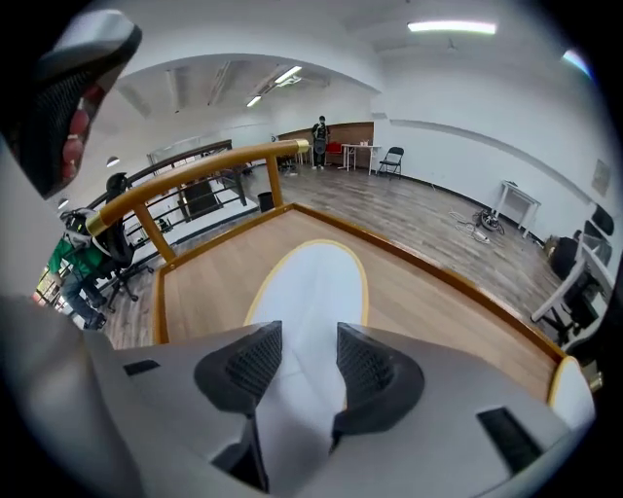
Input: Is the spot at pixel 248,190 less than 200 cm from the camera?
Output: no
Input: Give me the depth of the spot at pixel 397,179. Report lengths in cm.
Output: Depth: 313.8 cm.
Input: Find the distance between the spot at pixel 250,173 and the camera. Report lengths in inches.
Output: Roughly 194.0 in.
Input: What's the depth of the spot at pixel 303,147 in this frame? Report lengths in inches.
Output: 10.5 in, roughly.
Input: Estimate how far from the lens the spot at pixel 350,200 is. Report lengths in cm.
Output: Estimated at 208.1 cm.
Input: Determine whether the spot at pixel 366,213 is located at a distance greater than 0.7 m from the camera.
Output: yes
